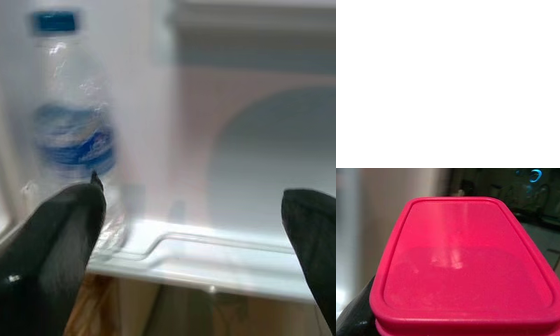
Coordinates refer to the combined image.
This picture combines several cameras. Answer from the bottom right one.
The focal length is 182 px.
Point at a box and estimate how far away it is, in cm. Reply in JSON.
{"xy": [470, 268], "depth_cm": 6.3}
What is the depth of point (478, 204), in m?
0.099
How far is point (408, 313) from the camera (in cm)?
5.1
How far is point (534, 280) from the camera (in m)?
0.059
